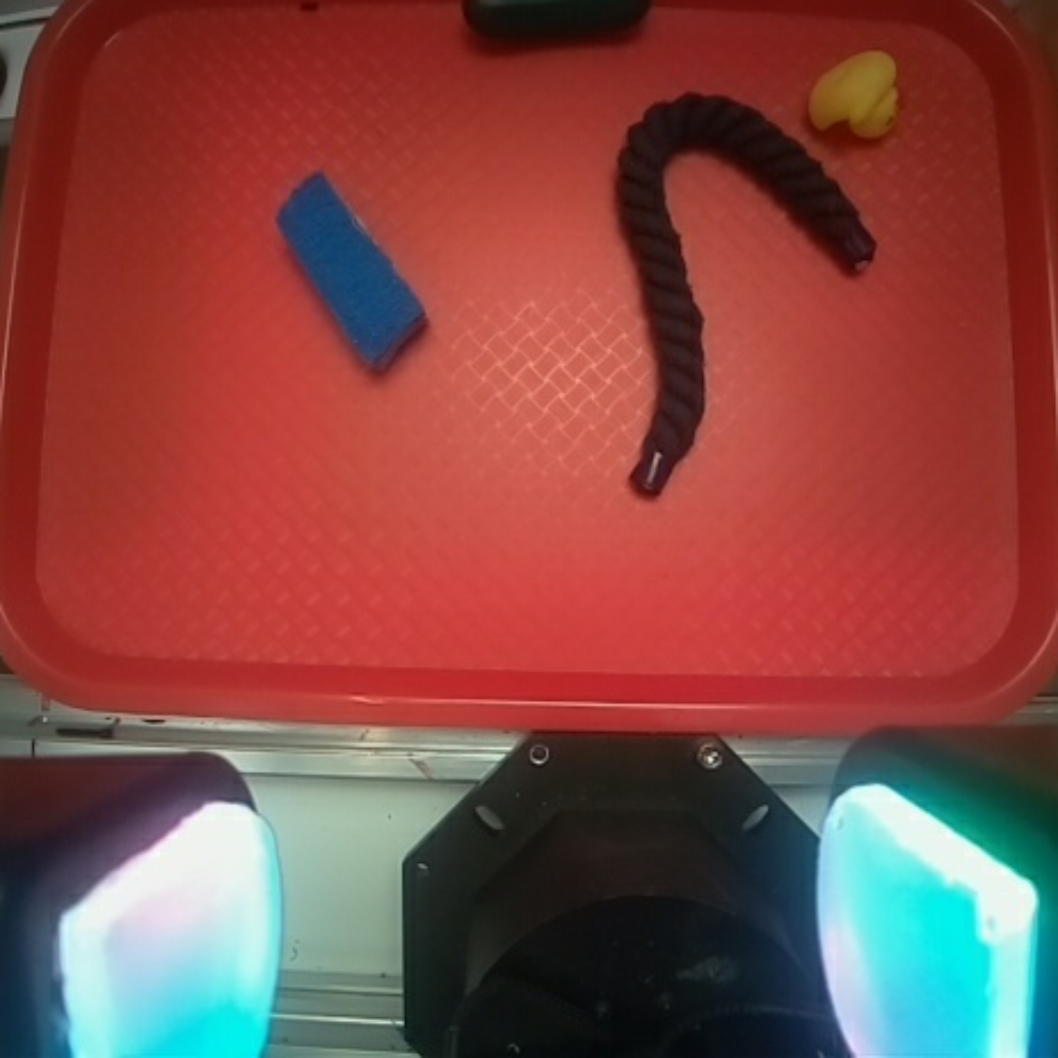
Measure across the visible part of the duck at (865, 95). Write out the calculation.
Actual span ~ 3.5 cm
Edges: (810, 95), (899, 95)
Span in pixels = 899 - 810 = 89 px
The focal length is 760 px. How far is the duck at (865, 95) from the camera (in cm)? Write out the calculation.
Depth = focal length * actual span / span in pixels = 760 * 3.5 / 89 = 29.9 cm
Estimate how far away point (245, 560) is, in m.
0.282
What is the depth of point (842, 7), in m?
0.295
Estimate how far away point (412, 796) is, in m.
0.284
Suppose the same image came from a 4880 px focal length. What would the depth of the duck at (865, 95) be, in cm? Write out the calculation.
Depth = focal length * actual span / span in pixels = 4880 * 3.5 / 89 = 191.9 cm
